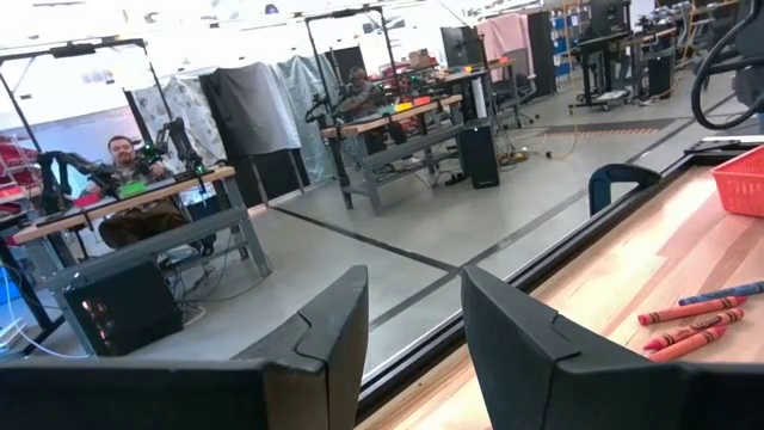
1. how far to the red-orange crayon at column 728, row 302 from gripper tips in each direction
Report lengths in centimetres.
Right: 28.9cm, down: 12.8cm, forward: 19.3cm
